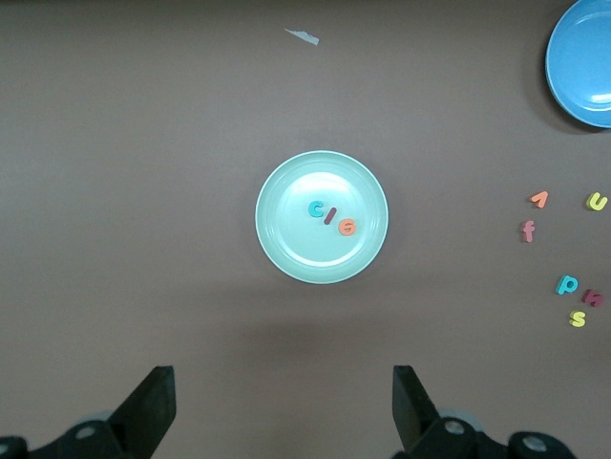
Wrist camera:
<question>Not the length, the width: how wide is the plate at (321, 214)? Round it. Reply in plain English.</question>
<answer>The plate at (321, 214) measures 20 cm across.</answer>
